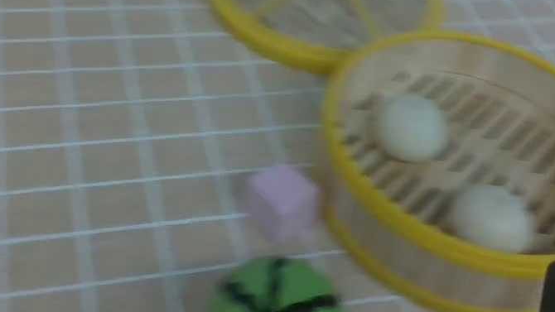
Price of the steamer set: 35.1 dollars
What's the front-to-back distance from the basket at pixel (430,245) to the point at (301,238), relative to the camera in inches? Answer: 3
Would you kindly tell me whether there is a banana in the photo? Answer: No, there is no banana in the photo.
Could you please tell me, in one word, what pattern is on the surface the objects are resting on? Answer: Checkered
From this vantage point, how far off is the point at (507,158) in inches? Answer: 21
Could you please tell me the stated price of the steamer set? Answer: 35.1 dollars
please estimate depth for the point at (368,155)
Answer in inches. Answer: 20
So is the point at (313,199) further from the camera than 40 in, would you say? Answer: no
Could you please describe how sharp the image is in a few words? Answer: Blurry and soft
